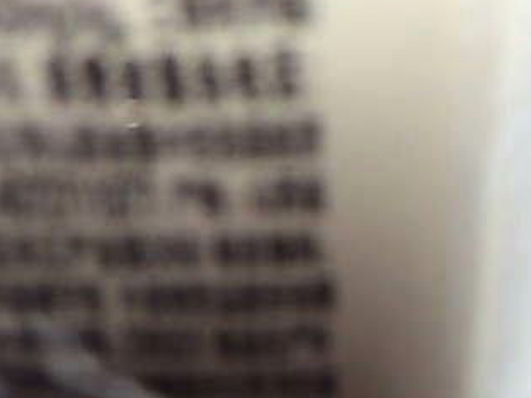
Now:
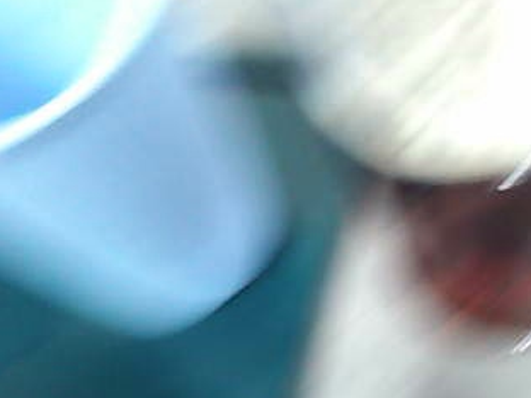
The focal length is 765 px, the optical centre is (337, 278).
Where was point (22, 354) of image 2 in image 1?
out of view
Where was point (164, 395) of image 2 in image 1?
out of view
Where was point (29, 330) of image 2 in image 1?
out of view
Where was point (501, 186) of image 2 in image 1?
out of view
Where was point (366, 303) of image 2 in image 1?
out of view
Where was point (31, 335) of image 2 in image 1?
out of view
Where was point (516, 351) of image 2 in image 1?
out of view
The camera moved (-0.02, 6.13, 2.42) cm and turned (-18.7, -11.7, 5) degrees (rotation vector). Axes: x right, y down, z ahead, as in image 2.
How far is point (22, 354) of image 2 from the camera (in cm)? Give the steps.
In image 1: out of view, so can't triangulate
Depth by eye ≈ 24.9 cm
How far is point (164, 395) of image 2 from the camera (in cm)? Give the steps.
In image 1: out of view, so can't triangulate
Depth by eye ≈ 23.2 cm
